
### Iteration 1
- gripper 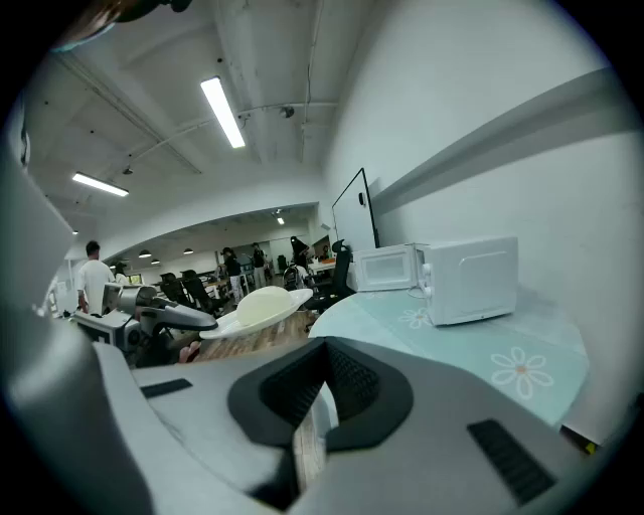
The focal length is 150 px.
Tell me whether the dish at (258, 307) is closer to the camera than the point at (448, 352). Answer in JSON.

{"value": true}

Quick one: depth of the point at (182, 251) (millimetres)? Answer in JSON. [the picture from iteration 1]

{"value_mm": 4245}

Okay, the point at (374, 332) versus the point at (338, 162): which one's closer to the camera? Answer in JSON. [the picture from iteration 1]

{"value": "point at (374, 332)"}


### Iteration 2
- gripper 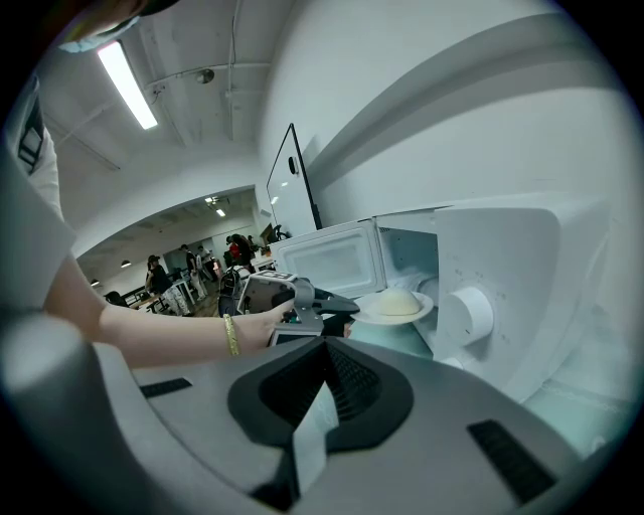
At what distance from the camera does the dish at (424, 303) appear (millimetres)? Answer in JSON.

{"value_mm": 246}

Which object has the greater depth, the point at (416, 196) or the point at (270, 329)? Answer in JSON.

{"value": "point at (416, 196)"}

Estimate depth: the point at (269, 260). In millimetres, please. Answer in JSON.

{"value_mm": 2285}

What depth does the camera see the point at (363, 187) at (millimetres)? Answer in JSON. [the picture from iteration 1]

{"value_mm": 1293}

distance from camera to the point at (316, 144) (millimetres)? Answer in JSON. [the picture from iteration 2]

{"value_mm": 863}

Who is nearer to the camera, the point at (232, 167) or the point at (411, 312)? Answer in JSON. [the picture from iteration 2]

{"value": "point at (411, 312)"}

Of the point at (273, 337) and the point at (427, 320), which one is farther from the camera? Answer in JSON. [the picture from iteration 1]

{"value": "point at (273, 337)"}

